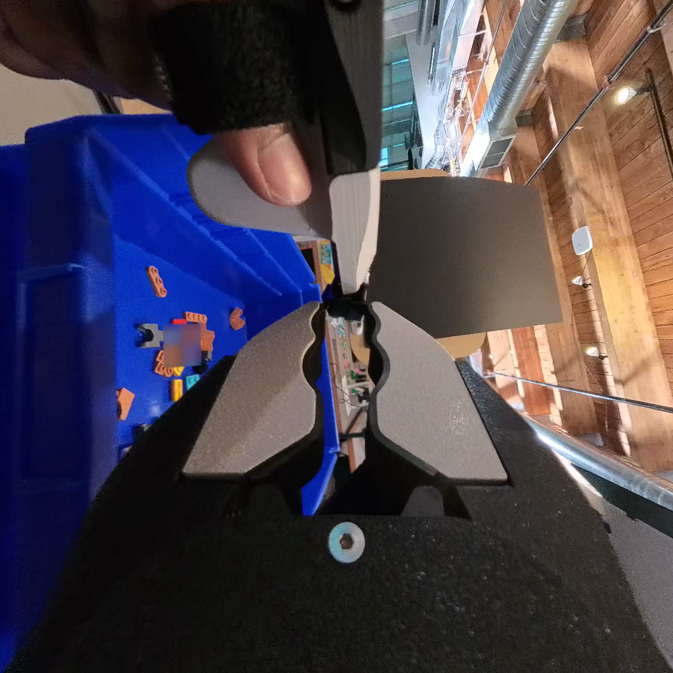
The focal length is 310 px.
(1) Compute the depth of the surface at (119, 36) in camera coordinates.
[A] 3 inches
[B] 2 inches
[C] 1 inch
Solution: [A] 3 inches
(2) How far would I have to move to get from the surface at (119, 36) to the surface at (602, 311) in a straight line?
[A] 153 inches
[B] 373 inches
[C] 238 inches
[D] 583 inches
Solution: [A] 153 inches
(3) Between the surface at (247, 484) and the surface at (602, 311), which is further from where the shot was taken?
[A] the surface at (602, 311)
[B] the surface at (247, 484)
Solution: [A] the surface at (602, 311)
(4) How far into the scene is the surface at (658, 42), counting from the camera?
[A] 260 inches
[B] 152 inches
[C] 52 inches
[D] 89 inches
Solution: [D] 89 inches
